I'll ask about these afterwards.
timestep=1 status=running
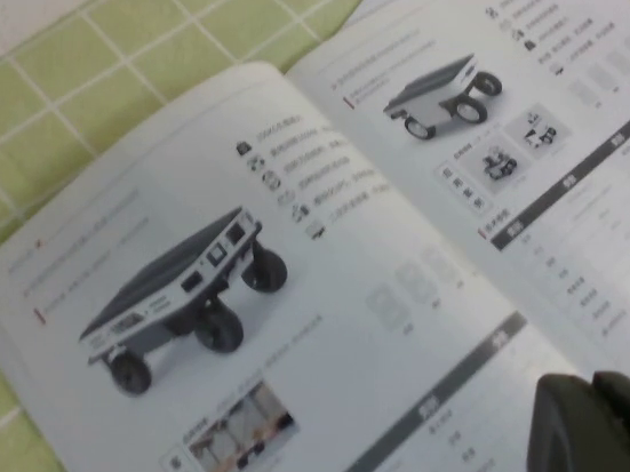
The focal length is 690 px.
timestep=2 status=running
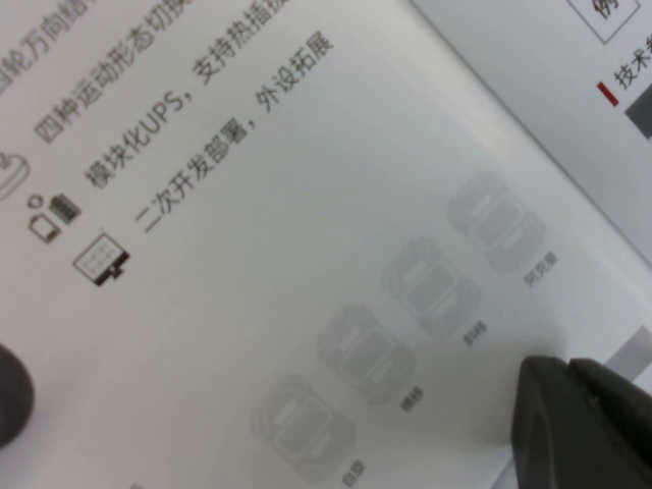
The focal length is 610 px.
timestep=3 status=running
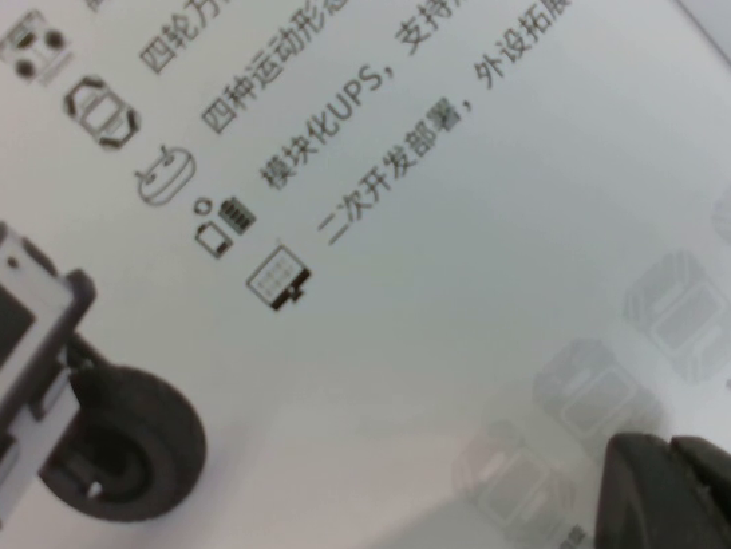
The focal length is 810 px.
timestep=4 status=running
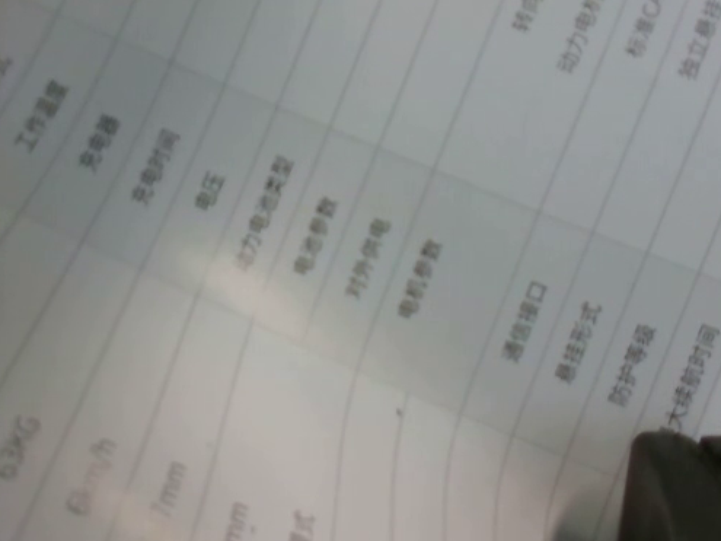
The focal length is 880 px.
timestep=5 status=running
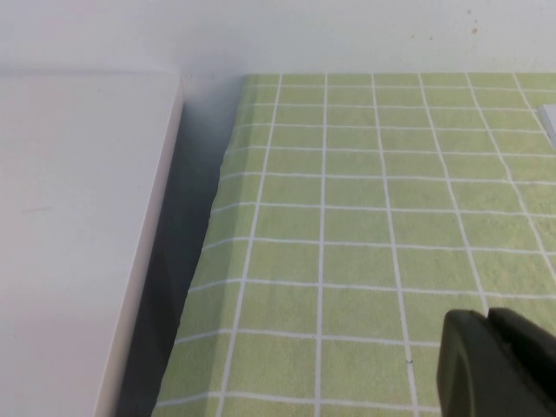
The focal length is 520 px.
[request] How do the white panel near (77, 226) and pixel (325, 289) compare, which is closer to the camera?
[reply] Pixel (325, 289)
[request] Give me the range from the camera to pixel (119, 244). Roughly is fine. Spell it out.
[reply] Fifteen inches
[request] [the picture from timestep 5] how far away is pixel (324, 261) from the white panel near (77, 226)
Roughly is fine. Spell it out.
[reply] Seven inches
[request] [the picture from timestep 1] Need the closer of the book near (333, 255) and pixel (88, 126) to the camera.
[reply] The book near (333, 255)
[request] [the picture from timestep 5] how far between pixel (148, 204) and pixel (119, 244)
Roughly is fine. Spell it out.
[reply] Two inches
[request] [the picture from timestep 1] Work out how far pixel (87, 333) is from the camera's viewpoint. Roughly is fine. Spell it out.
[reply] Thirteen inches
